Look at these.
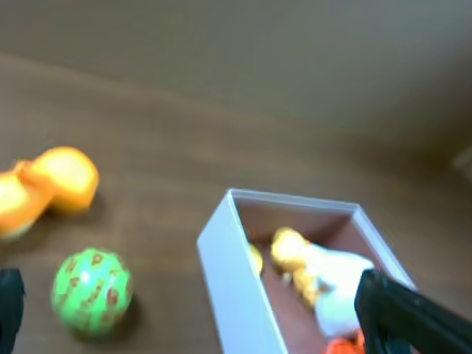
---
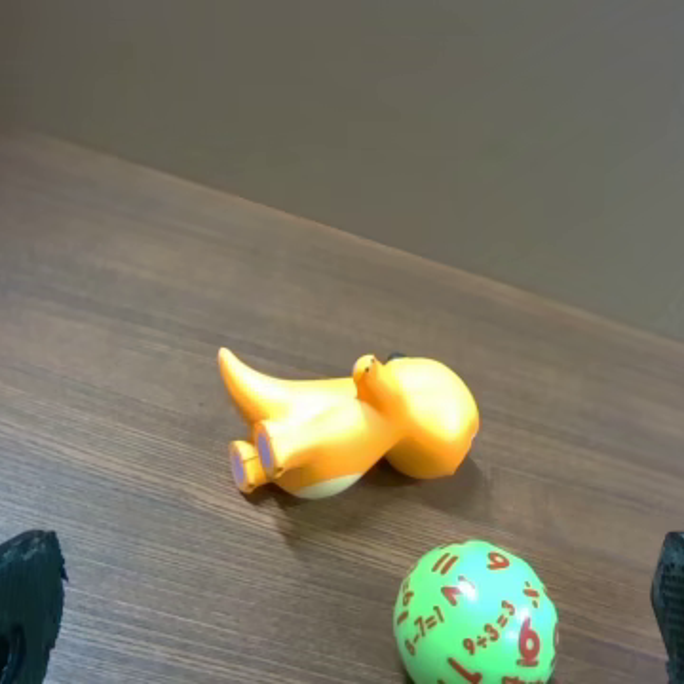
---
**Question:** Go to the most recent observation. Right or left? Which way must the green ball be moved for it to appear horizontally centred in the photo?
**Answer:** Left

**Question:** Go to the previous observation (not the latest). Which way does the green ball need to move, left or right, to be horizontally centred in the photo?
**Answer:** Right

